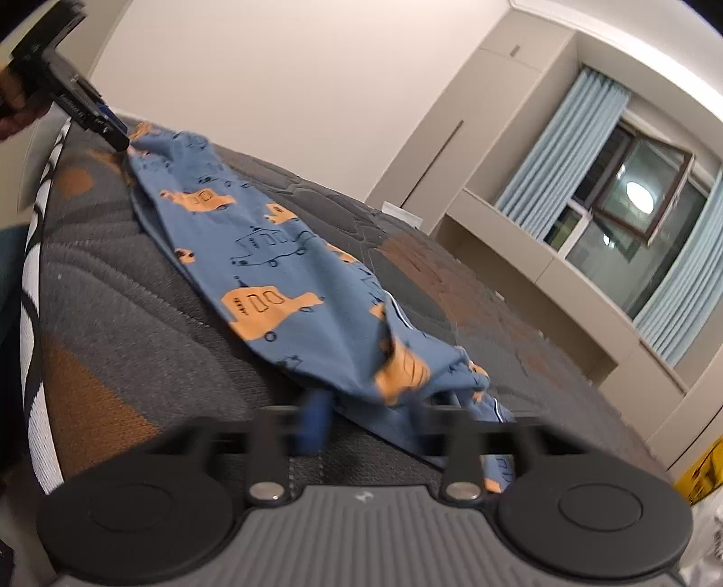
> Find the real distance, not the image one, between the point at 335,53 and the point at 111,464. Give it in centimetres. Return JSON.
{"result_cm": 188.2}
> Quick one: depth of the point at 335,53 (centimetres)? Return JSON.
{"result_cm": 134.0}
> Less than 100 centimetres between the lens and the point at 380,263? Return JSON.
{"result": true}
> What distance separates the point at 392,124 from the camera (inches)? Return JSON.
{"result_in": 75.5}
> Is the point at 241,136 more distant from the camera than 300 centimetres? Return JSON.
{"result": false}
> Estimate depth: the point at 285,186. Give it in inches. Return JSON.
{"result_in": 25.5}
